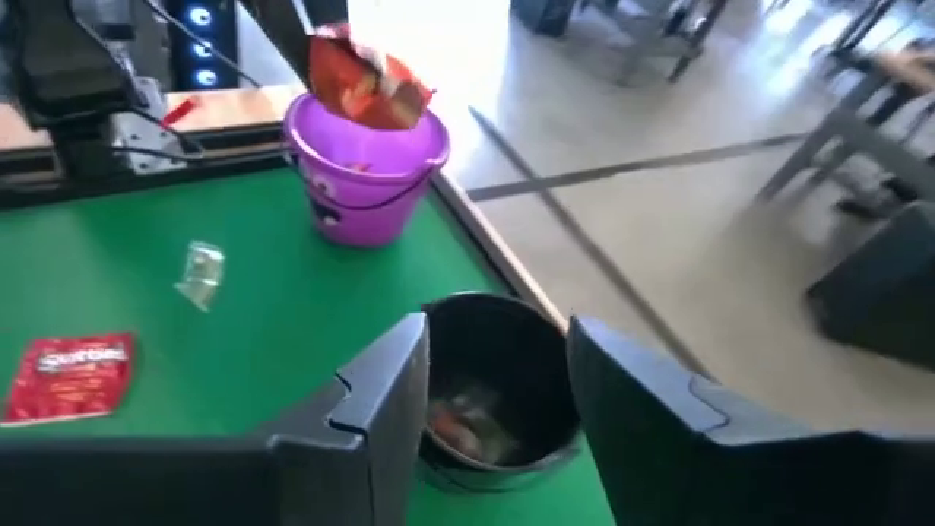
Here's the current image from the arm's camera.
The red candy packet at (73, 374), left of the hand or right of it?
Left
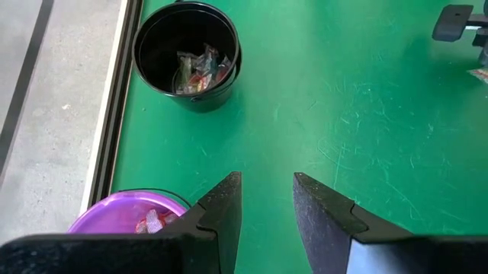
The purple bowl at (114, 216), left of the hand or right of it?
Left
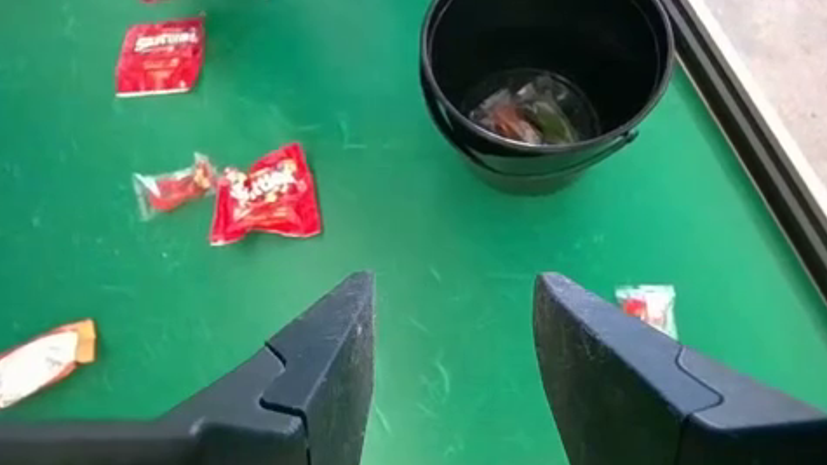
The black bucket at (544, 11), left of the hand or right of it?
Right
